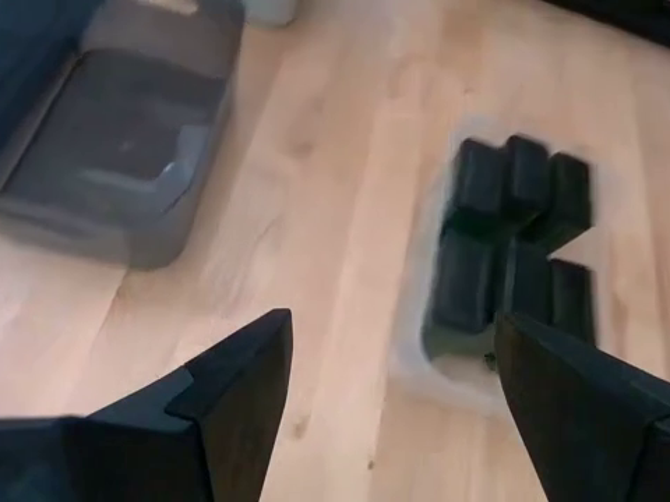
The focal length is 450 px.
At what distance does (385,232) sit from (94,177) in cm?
21.7

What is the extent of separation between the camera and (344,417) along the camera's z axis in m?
0.293

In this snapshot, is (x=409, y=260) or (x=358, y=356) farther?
(x=409, y=260)

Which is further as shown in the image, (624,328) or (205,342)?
(624,328)

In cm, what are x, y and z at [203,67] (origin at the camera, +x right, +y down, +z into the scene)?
(-10.8, -15.1, 37.6)

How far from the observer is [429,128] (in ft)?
1.355

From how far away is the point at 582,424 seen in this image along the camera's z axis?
0.071 metres

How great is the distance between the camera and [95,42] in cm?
36.6

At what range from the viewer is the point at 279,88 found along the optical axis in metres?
0.397

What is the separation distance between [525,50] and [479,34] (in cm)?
5.6

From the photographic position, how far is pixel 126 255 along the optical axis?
28.6 cm

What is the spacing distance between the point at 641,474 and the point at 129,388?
27.9cm

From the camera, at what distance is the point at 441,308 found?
0.814ft

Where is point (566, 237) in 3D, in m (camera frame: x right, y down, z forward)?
(0.161, -0.009, 0.307)

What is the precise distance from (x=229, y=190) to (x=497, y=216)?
195mm

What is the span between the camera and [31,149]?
0.325 m

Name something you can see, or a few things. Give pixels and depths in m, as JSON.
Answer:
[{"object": "dark grey bin", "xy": [113, 140], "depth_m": 0.342}]

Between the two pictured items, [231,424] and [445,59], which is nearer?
[231,424]
